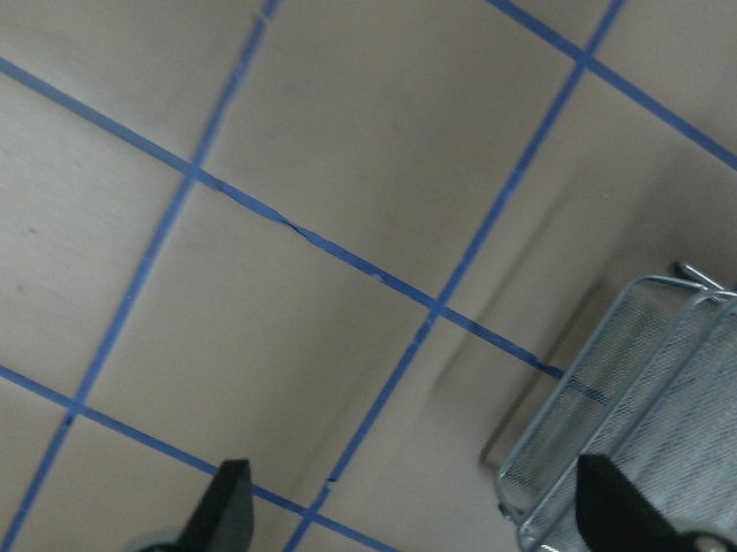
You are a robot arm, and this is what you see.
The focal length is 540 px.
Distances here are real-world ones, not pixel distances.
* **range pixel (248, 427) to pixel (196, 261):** 16.1 cm.
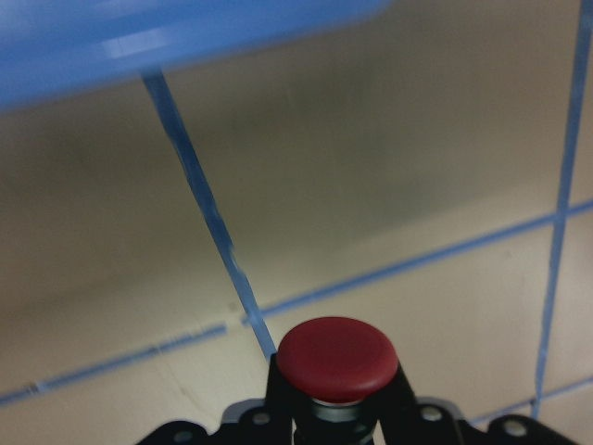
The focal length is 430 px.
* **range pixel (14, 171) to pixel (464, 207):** 24.1 cm.
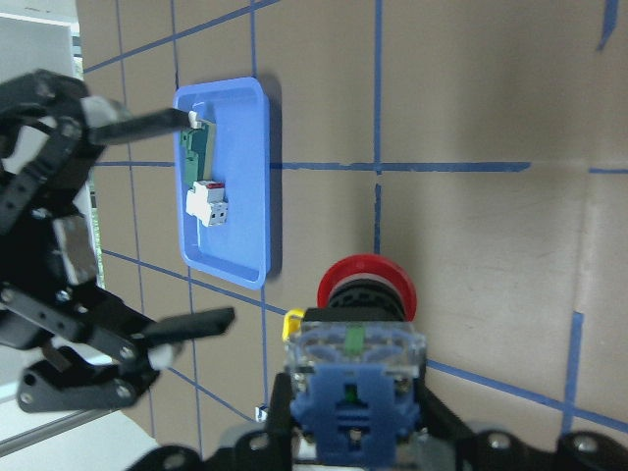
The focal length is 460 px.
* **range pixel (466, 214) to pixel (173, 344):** 37.6 cm.
